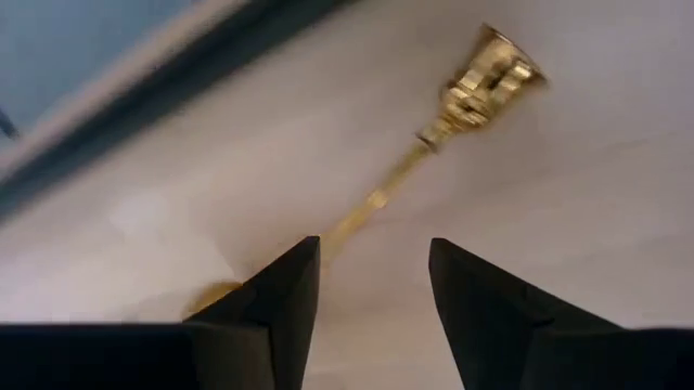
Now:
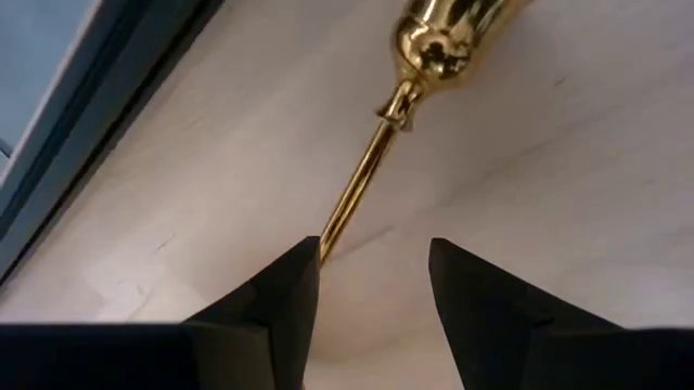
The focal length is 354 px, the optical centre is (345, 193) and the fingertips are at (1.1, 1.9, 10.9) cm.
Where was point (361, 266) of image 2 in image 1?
[367, 244]
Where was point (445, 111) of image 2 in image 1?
[468, 145]
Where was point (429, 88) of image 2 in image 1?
[460, 130]
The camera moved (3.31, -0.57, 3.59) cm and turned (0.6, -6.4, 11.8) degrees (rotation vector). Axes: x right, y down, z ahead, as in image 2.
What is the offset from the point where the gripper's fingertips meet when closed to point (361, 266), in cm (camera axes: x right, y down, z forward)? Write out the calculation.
In image 1: (367, 244)
Lens distortion: small
Without the rotation = (367, 244) rotated by (-0.6, 6.4, -11.8) degrees = (418, 239)
Parallax in x = 418 - 361 = 57 px
Pixels from centre = 418 - 345 = 73 px
Depth = (focal length × move right - pixels from centre × move ahead) / parallax = (354 × 3.31 - 73 × 3.59) / 57 = (1171.74 - 262.07) / 57 = 909.67 / 57 = 16.0 cm
Right of the camera = (x - centre x) × depth / focal length = (361 - 345) × 16.0 / 354 = 0.7 cm
Down from the camera = (y - centre y) × depth / focal length = (266 - 193) × 16.0 / 354 = 3.3 cm
From the fingertips = (right, down, depth) - fingertips = (0.7, 3.3, 16.0) - (1.1, 1.9, 10.9) = (-0.4, 1.4, 5.1) cm
Between the fingers? no
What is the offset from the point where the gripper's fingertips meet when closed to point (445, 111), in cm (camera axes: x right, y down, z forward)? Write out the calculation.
In image 1: (468, 145)
Lens distortion: small
Without the rotation = (468, 145) rotated by (-0.6, 6.4, -11.8) degrees = (501, 117)
Parallax in x = 501 - 445 = 56 px
Pixels from centre = 501 - 345 = 156 px
Depth = (focal length × move right - pixels from centre × move ahead) / parallax = (354 × 3.31 - 156 × 3.59) / 56 = (1171.74 - 560.04) / 56 = 611.7 / 56 = 10.9 cm
Right of the camera = (x - centre x) × depth / focal length = (445 - 345) × 10.9 / 354 = 3.1 cm
Down from the camera = (y - centre y) × depth / focal length = (111 - 193) × 10.9 / 354 = -2.5 cm
From the fingertips = (right, down, depth) - fingertips = (3.1, -2.5, 10.9) - (1.1, 1.9, 10.9) = (2.0, -4.4, 0.0) cm
Between the fingers? no
